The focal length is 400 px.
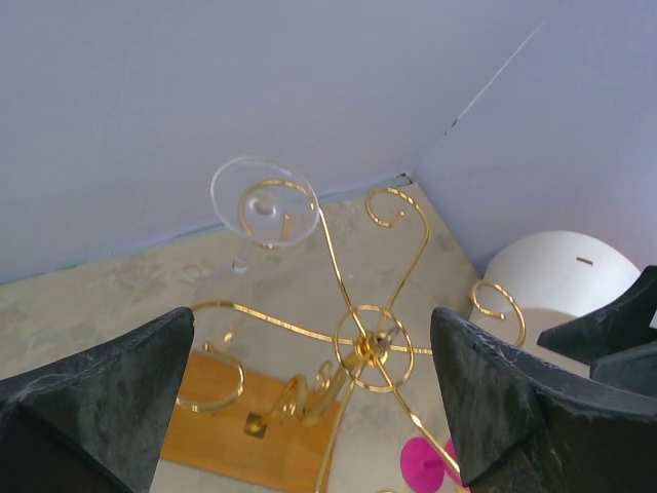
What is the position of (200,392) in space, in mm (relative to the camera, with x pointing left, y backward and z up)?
(160, -477, -171)

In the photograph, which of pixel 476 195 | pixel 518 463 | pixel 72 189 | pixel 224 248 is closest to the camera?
pixel 518 463

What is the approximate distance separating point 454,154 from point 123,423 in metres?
0.83

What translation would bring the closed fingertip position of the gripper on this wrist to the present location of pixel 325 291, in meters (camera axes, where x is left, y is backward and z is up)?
(0.004, -0.499, -0.042)

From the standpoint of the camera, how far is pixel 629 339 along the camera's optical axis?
12.53 inches

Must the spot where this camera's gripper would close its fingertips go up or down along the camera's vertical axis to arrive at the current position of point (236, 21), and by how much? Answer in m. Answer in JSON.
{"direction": "up", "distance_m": 0.229}

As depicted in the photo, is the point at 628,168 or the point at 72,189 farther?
the point at 628,168

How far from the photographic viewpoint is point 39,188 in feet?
1.29

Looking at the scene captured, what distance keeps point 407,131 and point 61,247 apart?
57.1 centimetres

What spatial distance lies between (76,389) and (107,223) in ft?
1.57

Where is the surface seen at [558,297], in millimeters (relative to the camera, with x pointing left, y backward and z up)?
(-296, -520, -62)

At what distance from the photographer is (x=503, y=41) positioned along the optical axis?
2.078 feet

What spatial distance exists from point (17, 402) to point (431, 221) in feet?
2.70

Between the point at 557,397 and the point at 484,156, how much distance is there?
2.580 ft

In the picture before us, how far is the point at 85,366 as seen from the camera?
0.290ft

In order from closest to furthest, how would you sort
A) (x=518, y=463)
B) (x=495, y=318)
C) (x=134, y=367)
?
(x=518, y=463), (x=134, y=367), (x=495, y=318)

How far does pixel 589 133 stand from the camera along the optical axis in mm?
628

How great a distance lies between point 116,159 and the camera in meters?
0.42

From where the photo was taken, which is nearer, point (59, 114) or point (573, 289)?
point (59, 114)

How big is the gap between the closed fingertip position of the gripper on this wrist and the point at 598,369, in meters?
0.20

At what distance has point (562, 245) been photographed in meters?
0.59

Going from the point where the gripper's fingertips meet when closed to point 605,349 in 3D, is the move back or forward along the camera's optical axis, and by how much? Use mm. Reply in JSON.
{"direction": "forward", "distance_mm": 172}

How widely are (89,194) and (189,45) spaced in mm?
206

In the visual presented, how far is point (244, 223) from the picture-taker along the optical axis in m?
0.24

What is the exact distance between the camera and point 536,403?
74mm

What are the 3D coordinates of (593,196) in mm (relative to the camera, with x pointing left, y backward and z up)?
(-427, -649, 88)

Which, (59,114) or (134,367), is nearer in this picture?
(134,367)
